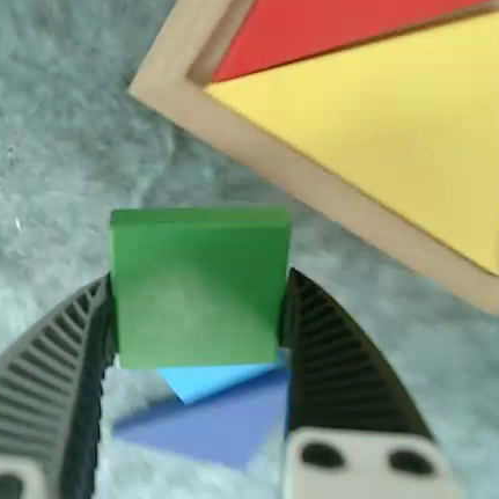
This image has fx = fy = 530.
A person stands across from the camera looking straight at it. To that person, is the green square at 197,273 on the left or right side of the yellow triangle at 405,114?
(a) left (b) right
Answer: b
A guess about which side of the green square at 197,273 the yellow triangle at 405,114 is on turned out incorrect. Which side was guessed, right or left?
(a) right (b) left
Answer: b
